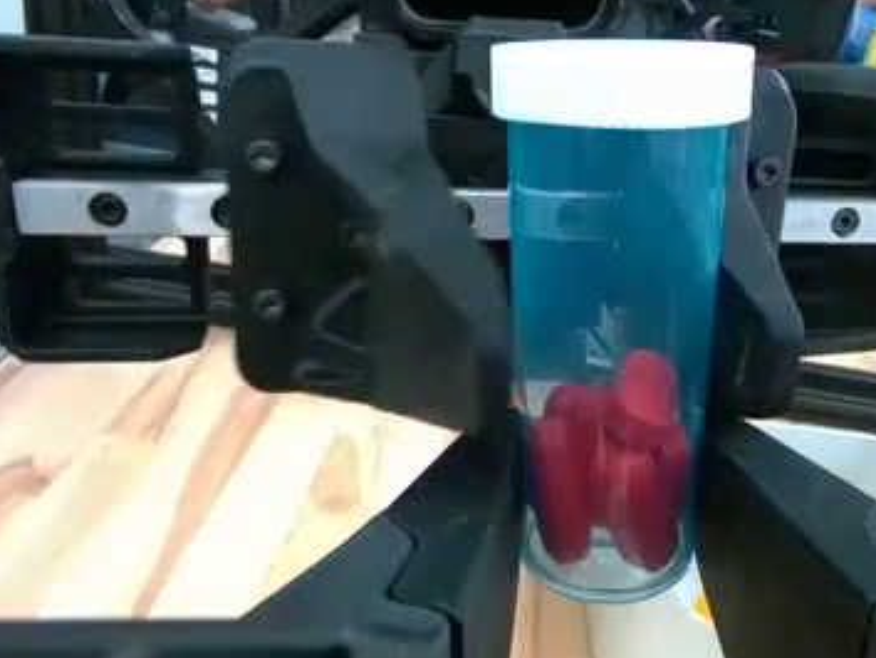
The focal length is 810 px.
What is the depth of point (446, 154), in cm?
15.0
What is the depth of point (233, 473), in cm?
48.2
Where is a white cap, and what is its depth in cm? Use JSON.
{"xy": [582, 82], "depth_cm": 7.8}
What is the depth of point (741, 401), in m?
0.090
